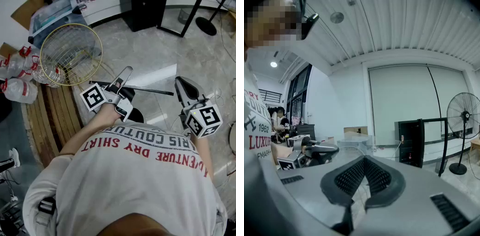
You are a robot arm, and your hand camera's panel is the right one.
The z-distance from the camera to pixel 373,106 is 1.58 m.
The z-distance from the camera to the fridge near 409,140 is 0.94 m.
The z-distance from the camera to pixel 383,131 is 1.43 m.
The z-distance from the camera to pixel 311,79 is 2.39 m.
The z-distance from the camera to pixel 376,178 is 0.07 m.
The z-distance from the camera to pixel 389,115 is 1.44 m.
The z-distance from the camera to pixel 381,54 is 1.38 m.
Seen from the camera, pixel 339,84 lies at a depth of 1.83 m.
